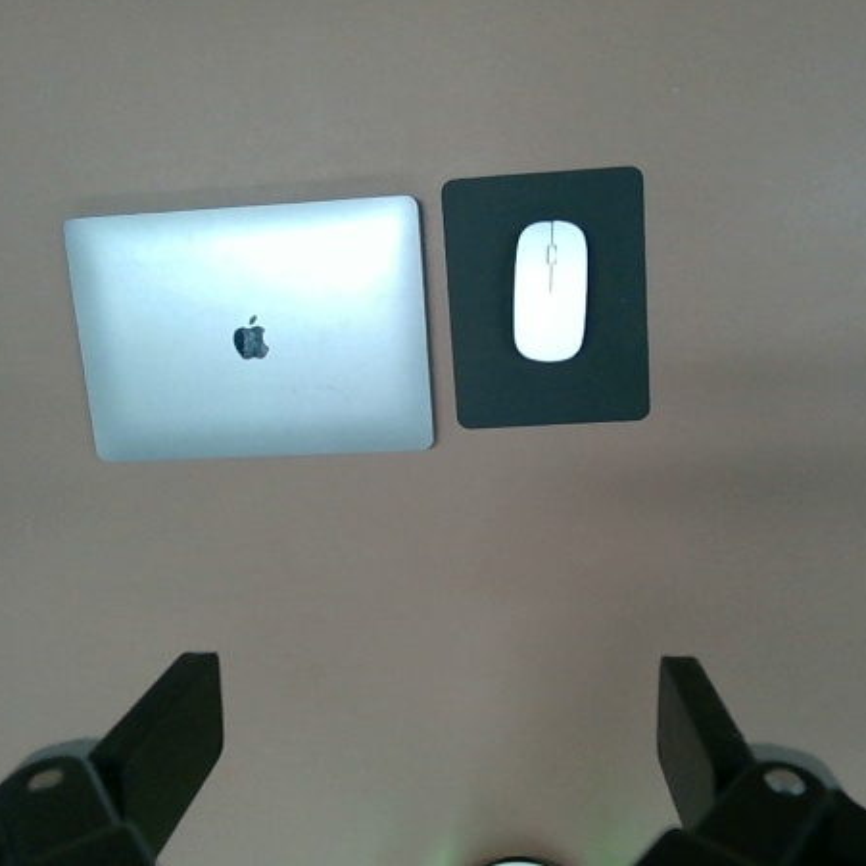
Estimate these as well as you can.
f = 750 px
I want to know how far the silver laptop is from the camera. Tell me briefly.
The depth is 63cm.
how wide would u say the silver laptop is
Tell me briefly.
The silver laptop: about 21cm.
How wide does the hand have to open to take the white mouse? Tell me briefly.
6cm
